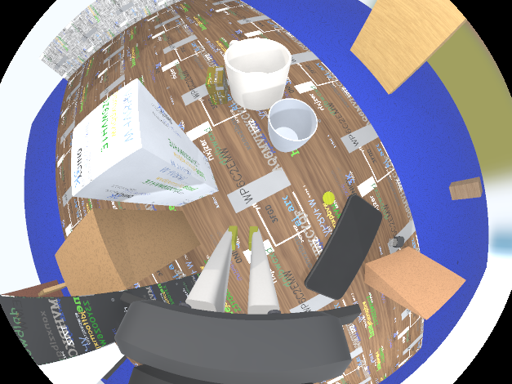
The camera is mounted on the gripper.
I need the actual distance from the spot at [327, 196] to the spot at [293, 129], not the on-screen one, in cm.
10.6 centimetres
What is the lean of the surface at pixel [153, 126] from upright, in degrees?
0°
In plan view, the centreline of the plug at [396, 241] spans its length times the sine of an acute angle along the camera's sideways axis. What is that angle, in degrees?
89°
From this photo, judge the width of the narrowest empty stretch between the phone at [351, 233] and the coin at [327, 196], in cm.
1.9 centimetres
